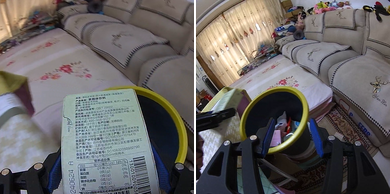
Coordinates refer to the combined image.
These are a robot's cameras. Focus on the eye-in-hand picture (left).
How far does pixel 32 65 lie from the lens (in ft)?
3.87

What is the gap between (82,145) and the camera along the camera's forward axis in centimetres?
8.8

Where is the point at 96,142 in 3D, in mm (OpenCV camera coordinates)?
(-1, 34, 89)

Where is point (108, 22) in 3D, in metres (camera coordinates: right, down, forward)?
(0.109, -0.864, 1.222)

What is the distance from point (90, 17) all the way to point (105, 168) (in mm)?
1619

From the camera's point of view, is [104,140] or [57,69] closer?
[104,140]

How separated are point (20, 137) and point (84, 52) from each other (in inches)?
48.33

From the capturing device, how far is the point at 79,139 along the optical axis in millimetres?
92

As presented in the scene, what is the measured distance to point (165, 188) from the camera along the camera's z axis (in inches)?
2.14

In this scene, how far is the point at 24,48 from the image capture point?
1.51 meters

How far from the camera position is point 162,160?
2.81 inches

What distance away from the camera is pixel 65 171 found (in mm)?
76

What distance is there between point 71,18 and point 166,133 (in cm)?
173.3

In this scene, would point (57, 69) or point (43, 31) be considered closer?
point (57, 69)

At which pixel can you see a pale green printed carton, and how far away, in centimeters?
[106,151], 8.3 centimeters

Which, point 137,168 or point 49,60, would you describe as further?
point 49,60

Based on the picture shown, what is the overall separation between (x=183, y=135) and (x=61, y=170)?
0.24m

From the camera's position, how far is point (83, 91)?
0.90 metres
